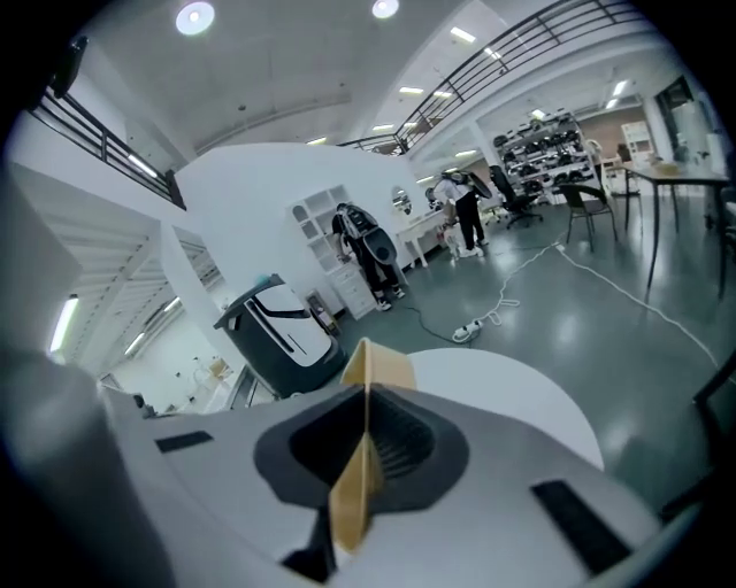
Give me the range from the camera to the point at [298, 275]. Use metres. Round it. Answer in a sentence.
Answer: Its depth is about 2.5 metres.
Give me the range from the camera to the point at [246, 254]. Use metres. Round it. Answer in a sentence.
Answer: Its depth is about 2.2 metres.
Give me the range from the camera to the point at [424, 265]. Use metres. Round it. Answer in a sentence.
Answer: Its depth is about 2.9 metres.
